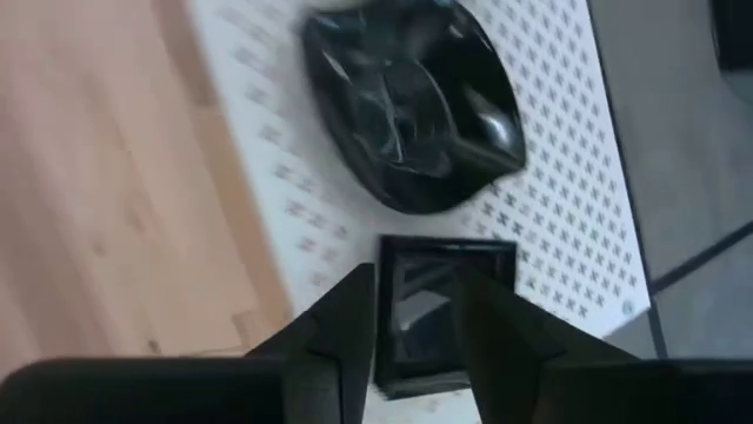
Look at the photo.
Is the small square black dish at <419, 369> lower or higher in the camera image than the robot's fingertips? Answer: lower
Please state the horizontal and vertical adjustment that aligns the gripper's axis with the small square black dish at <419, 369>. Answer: 0.7 cm to the right, 5.9 cm down
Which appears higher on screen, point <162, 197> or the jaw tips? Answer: point <162, 197>
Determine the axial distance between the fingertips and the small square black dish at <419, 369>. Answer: 2.9 cm
